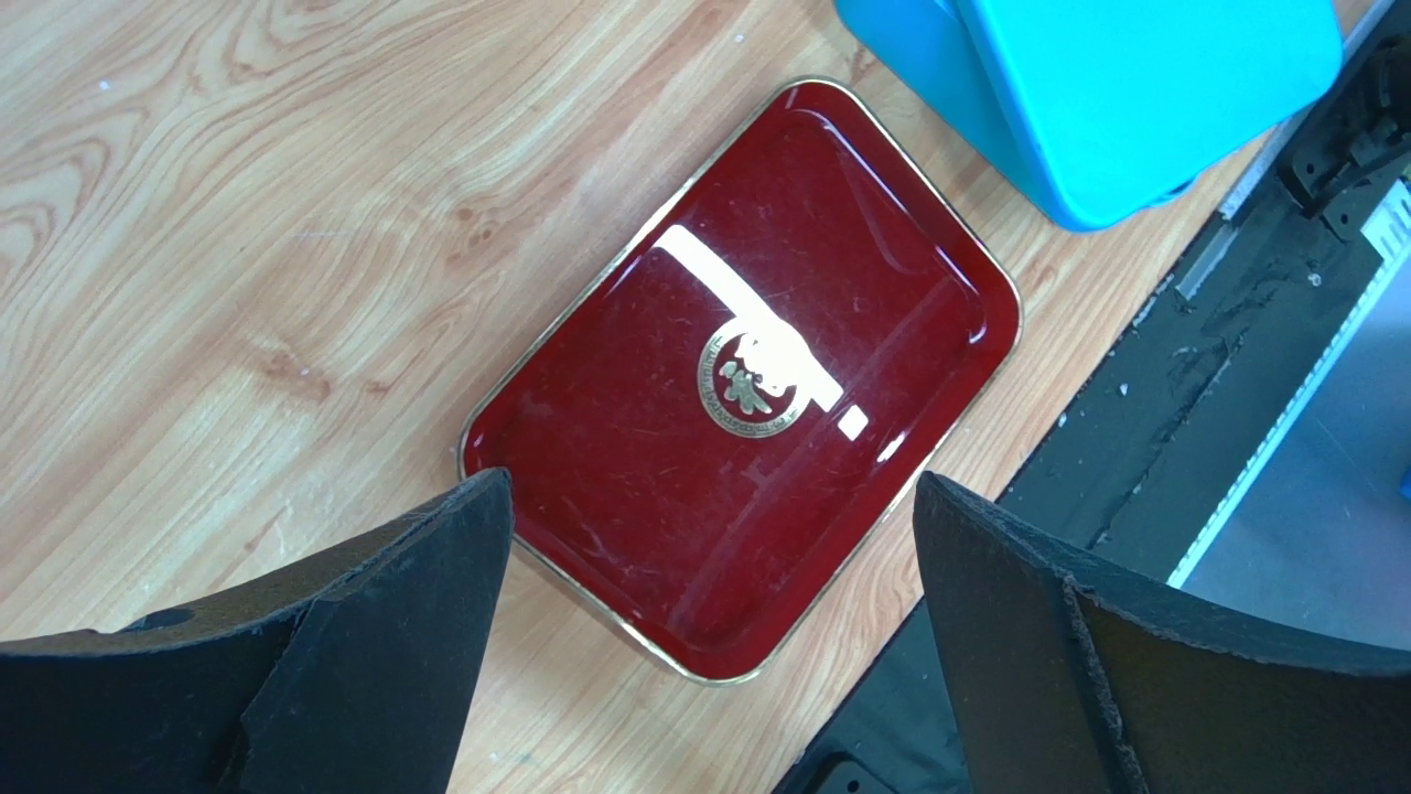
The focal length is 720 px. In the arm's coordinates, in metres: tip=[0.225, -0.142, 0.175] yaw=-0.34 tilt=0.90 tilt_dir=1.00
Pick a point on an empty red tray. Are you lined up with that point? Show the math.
Empty red tray: pixel (628, 480)
Spot straight below the gripper: (611, 442)
Offset right in the image: about 0.008 m
Offset up in the image: about -0.016 m
Image right, in the arm's axes = (cos(yaw), sin(yaw)) = (cos(-0.34), sin(-0.34)) = (0.943, -0.333)
Image up, in the arm's axes = (-sin(yaw), cos(yaw)) = (0.333, 0.943)
Move = offset right * image right + offset up * image up = 0.008 * (0.943, -0.333) + (-0.016) * (0.333, 0.943) = (0.002, -0.018) m
Goal = tip + move = (0.225, -0.142) + (0.002, -0.018) = (0.227, -0.160) m
Length of the move = sqrt(0.002^2 + (-0.018)^2) = 0.018 m
Lined up (within 0.02 m)? 0.018 < 0.02, so yes
